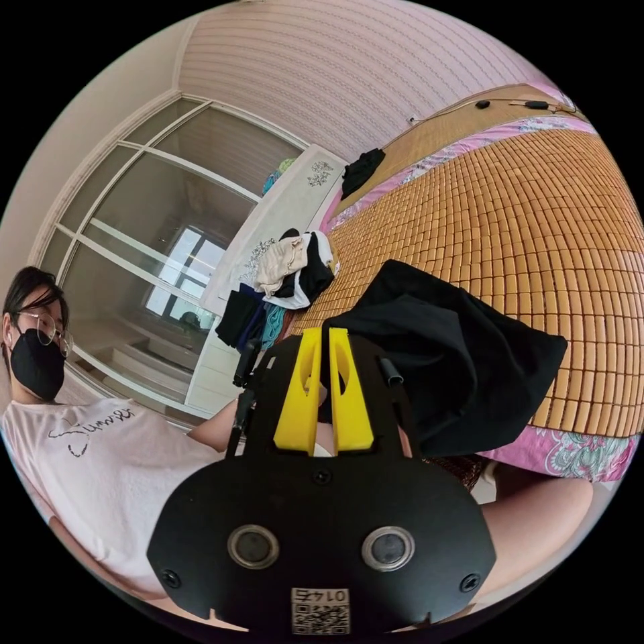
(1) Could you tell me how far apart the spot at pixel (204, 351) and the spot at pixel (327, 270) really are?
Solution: Around 1.093 m.
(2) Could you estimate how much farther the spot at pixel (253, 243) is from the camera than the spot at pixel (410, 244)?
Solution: The spot at pixel (253, 243) sits 0.729 m further back.
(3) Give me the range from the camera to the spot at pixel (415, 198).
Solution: 0.526 m or so.
